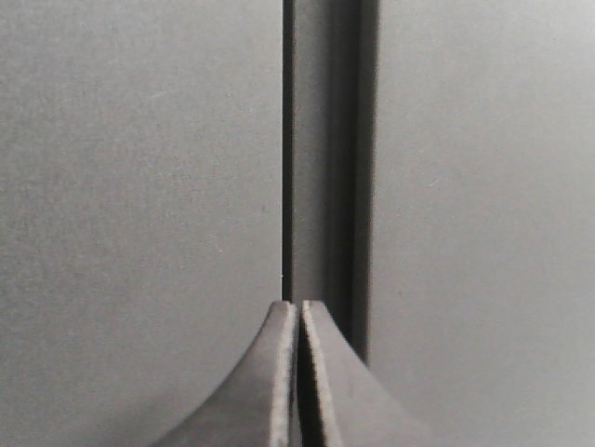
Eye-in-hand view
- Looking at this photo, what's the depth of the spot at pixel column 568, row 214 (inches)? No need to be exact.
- 11 in
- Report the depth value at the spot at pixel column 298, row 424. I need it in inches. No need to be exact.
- 4 in
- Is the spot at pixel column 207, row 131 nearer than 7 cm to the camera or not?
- no
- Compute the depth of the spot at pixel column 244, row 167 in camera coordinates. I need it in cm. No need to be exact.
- 18 cm
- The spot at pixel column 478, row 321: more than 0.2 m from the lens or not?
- yes
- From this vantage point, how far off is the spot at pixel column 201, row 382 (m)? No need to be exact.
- 0.18 m
